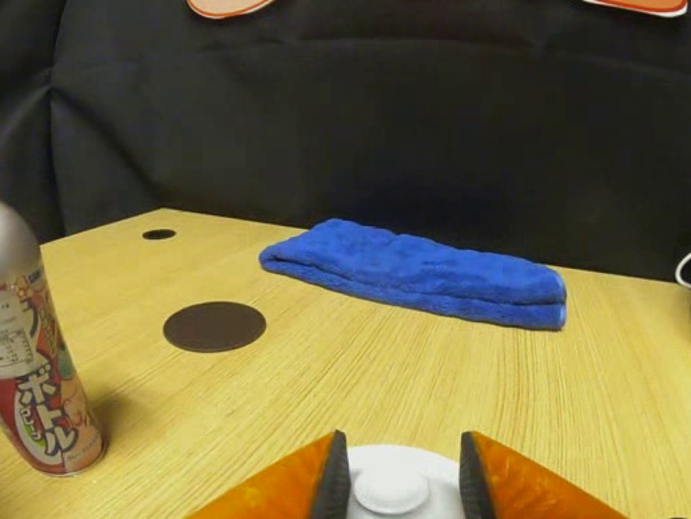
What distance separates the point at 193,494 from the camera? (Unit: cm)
20.2 centimetres.
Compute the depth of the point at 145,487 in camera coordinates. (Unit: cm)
20.1 centimetres.
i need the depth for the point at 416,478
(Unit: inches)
5.5 inches.
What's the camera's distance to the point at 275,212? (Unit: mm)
741 millimetres.
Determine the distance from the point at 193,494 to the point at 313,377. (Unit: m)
0.155 metres.
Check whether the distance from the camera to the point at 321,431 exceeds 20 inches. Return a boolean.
False
